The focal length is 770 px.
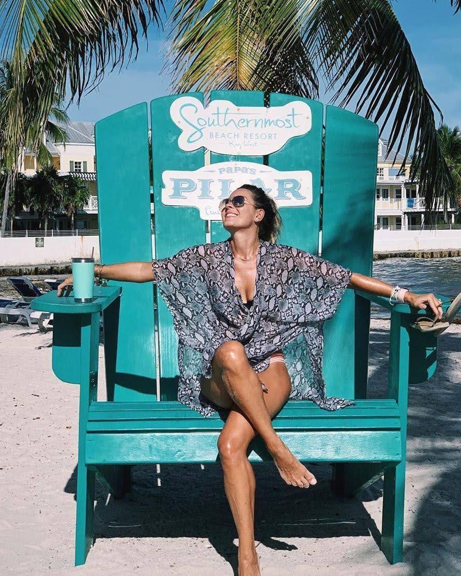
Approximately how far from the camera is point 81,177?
4621 cm

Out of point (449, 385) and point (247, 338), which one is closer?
point (247, 338)

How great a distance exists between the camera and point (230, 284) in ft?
9.59

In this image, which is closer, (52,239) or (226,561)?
(226,561)

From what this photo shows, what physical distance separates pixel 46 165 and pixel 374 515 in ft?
131

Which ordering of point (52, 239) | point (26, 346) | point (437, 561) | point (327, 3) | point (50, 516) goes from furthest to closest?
point (52, 239)
point (26, 346)
point (327, 3)
point (50, 516)
point (437, 561)

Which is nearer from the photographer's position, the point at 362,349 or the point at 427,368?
the point at 427,368

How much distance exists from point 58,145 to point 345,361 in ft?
155

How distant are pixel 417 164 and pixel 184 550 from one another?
516 centimetres

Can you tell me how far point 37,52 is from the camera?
7137 millimetres

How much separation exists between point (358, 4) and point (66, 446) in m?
4.20

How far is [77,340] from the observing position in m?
2.80

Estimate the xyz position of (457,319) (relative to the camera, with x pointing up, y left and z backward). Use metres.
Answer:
(-0.50, -3.67, -12.47)

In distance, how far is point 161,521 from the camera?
326 centimetres

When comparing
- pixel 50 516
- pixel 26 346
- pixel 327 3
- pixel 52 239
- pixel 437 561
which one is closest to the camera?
pixel 437 561

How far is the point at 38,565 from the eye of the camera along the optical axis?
277 cm

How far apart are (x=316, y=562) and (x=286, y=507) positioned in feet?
2.03

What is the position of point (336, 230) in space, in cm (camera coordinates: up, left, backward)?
(27, -50, -365)

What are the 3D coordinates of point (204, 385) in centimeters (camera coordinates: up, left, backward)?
(-35, 9, -277)

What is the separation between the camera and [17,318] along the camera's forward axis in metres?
11.1

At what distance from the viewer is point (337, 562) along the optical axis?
2.81 metres

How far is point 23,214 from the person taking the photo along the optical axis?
46.9 meters

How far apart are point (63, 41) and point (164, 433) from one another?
567 cm
